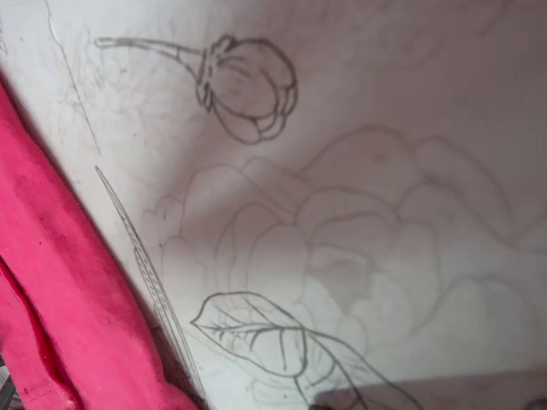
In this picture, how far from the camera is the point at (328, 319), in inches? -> 3.4 inches.
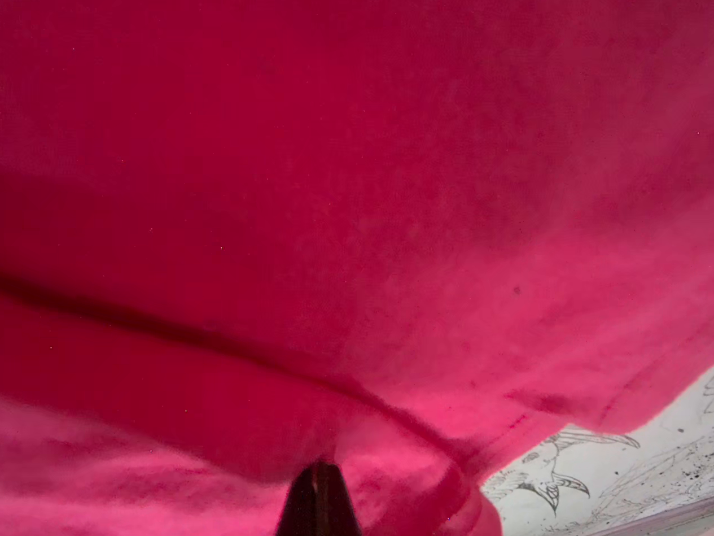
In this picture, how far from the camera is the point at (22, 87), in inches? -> 1.5 inches.
